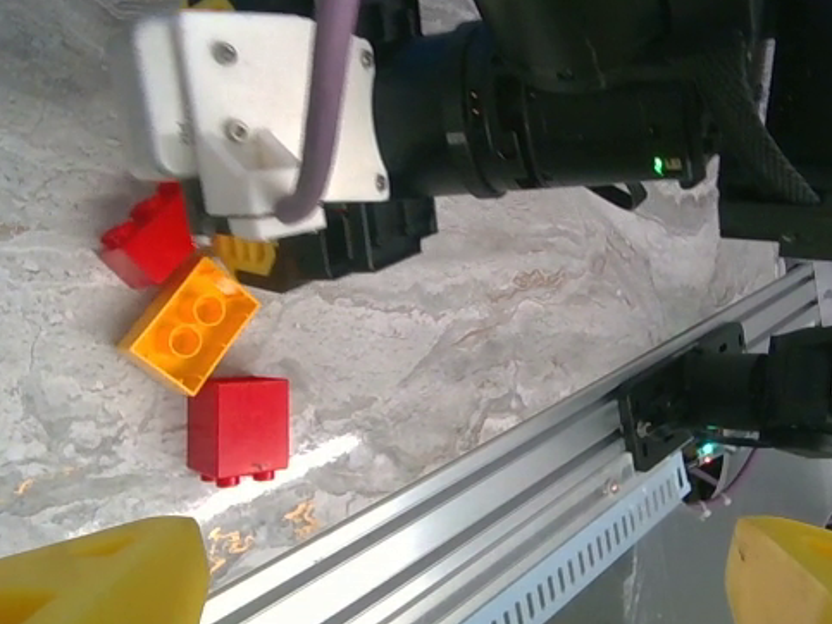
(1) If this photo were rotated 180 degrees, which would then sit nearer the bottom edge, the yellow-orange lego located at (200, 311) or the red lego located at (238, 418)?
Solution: the yellow-orange lego
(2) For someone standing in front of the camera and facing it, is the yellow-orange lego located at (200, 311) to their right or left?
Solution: right
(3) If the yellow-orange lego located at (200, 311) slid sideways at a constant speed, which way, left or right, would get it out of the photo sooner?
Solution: left
